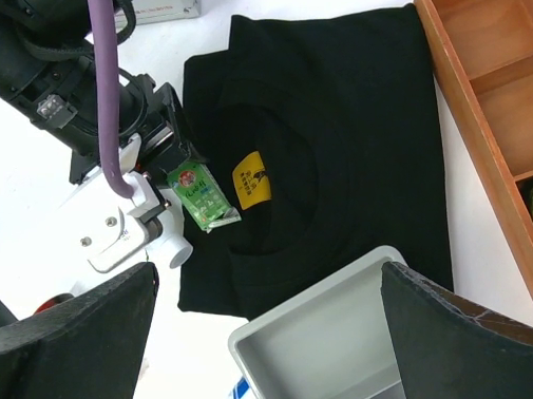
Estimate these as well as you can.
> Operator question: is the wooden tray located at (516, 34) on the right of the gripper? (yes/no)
yes
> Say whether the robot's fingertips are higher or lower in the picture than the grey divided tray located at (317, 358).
higher
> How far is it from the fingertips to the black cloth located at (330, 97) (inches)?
9.6 inches
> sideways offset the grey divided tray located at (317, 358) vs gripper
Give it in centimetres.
right 3.7 centimetres
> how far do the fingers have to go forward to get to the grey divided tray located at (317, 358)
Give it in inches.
1.7 inches
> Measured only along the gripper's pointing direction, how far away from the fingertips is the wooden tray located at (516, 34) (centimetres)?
26.0 centimetres
